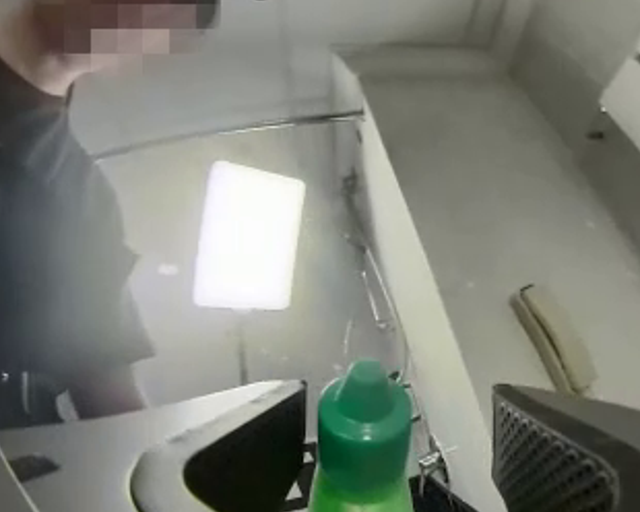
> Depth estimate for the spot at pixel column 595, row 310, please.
501 mm
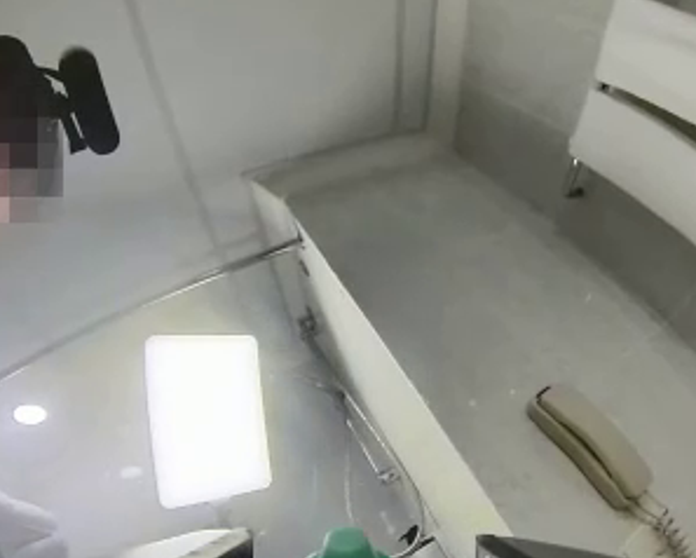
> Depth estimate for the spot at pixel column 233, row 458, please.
781 mm
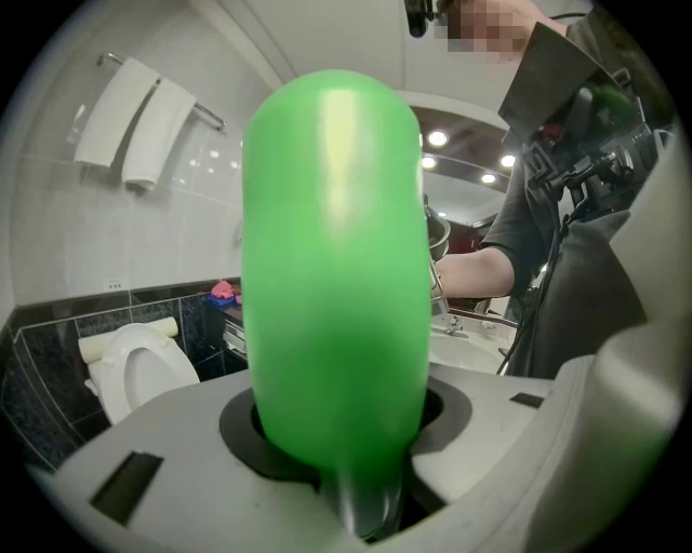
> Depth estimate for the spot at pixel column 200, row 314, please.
662 mm
